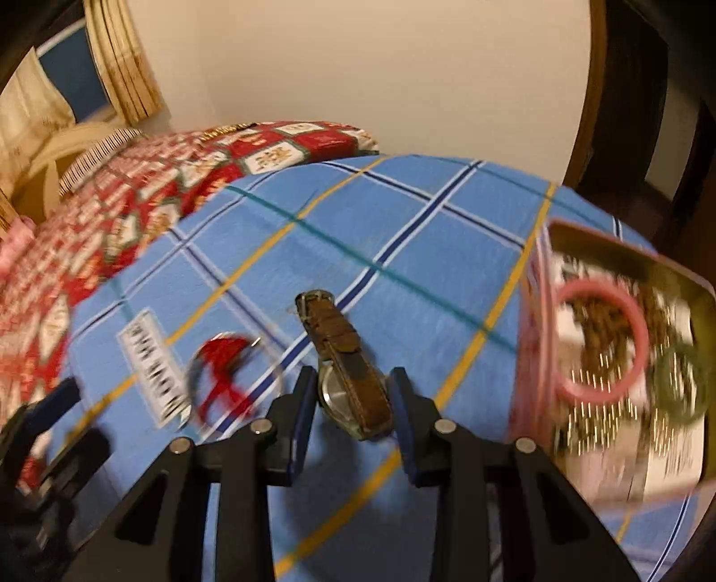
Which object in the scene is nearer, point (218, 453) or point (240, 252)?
point (218, 453)

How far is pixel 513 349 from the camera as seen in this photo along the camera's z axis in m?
0.134

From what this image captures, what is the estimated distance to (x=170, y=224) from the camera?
271 mm

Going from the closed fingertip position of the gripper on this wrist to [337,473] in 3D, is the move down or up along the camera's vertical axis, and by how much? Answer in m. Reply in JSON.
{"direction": "down", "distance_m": 0.043}

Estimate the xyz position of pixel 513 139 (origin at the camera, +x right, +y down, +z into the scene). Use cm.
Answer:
(67.2, -68.1, 81.9)

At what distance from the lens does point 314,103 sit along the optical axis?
1.186 metres

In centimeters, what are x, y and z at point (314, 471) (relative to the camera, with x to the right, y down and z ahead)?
(-1.7, 8.0, 11.4)

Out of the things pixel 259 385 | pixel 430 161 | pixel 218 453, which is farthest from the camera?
pixel 430 161

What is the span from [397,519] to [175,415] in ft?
0.456

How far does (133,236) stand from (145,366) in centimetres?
21.7

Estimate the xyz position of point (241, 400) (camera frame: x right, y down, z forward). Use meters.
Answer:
(-0.061, 0.053, 0.139)

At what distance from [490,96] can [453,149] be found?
1.077 ft

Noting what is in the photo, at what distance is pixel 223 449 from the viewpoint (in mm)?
69

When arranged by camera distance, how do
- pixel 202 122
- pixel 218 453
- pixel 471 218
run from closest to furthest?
1. pixel 218 453
2. pixel 471 218
3. pixel 202 122

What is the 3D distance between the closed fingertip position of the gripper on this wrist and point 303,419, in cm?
4.6

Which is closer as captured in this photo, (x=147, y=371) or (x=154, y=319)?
(x=147, y=371)

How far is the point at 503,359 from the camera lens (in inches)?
5.19

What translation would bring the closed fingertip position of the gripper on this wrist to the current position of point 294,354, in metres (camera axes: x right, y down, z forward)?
(-0.032, -0.009, 0.023)

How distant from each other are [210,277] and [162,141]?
3.197 ft

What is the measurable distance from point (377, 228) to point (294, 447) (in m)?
0.159

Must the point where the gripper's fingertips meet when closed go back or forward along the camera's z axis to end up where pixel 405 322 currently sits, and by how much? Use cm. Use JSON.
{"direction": "forward", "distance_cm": 2.4}

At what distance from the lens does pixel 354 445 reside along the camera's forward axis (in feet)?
0.394

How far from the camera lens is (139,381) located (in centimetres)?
14.7

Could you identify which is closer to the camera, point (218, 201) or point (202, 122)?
point (218, 201)

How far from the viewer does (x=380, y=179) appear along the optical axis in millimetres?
222

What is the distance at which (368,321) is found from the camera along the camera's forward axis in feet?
0.515

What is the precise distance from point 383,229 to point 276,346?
110 mm
